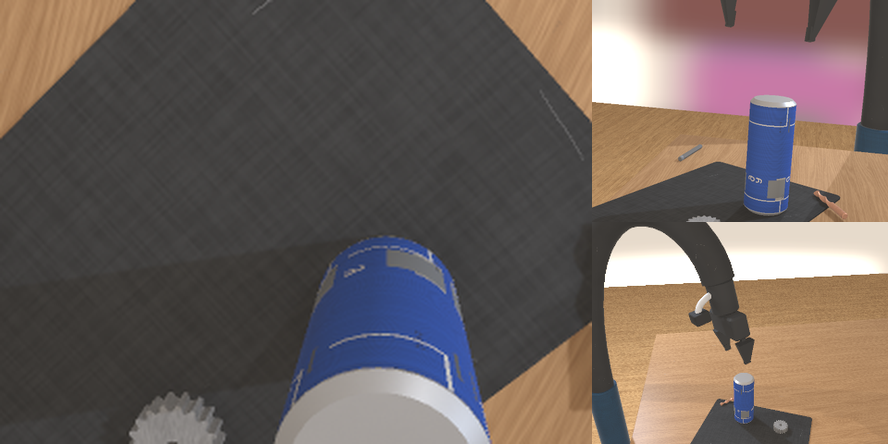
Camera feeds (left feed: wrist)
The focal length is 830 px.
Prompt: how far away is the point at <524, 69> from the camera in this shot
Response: Approx. 30 centimetres.

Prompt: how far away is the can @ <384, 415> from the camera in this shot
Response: Approx. 19 centimetres.

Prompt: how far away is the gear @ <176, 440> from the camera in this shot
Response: Approx. 33 centimetres.

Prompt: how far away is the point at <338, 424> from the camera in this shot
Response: Approx. 19 centimetres.

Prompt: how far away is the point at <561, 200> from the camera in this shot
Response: Approx. 31 centimetres.

